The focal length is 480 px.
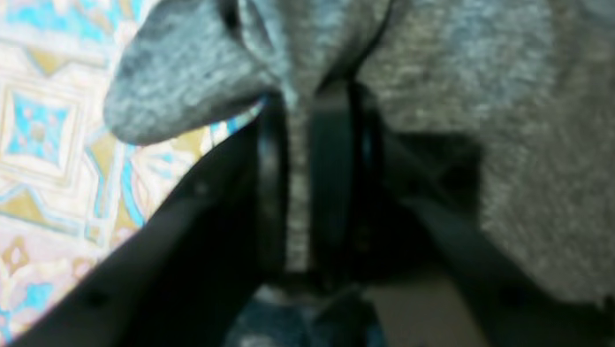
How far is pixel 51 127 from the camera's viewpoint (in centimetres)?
22.8

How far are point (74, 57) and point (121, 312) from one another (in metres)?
0.196

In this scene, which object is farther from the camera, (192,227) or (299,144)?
(299,144)

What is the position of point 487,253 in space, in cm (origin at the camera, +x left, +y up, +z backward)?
(-2.7, -1.2, -7.2)

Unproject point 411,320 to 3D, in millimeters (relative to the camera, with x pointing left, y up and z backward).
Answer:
(-18, -26, -86)

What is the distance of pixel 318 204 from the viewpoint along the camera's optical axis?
0.324ft

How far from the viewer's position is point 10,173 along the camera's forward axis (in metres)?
0.232

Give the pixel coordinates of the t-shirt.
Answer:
[292,87]

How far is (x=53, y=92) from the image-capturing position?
22.7 centimetres

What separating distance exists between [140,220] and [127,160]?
28mm

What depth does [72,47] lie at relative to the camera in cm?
22.4

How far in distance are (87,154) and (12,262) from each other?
64mm

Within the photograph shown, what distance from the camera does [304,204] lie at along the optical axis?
10.0 cm

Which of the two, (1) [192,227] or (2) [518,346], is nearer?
(2) [518,346]

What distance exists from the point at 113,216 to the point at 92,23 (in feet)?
0.295

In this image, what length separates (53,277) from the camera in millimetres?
229

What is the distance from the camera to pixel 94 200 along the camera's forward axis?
0.225 meters

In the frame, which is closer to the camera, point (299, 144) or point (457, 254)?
point (457, 254)
